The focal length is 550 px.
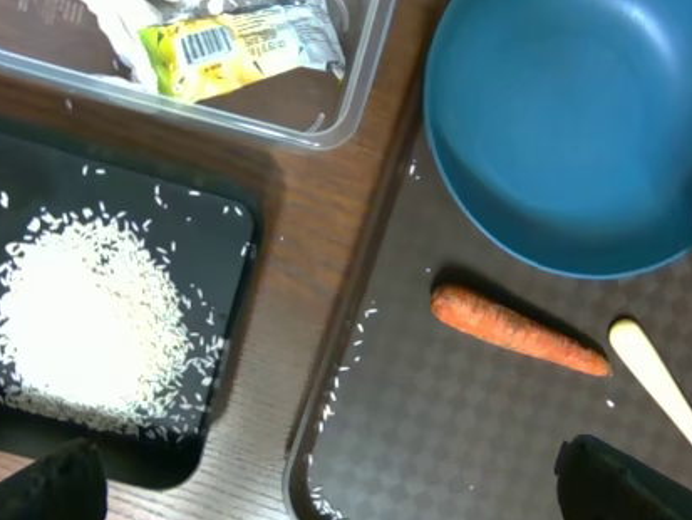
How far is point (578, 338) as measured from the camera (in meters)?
0.367

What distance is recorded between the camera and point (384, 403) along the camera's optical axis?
0.358 metres

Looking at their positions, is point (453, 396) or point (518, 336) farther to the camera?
point (453, 396)

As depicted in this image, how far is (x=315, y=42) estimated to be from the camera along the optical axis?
0.312 metres

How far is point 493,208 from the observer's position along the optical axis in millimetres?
345

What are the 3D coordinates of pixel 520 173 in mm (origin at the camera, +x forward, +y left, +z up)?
(356, -112, 56)

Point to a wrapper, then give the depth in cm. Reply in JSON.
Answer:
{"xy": [233, 47], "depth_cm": 29.2}

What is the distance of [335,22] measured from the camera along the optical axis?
0.345 metres

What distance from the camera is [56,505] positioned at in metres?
0.077

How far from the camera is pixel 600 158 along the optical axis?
361 mm

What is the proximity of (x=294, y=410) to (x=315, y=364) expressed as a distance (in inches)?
1.32

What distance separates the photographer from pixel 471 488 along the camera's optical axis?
36.5 cm

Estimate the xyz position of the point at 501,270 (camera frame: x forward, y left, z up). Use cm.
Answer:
(36.1, -10.2, -0.7)

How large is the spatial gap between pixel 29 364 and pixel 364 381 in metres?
0.216

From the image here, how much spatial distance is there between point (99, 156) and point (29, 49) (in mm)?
80

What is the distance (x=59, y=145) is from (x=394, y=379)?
0.856 feet
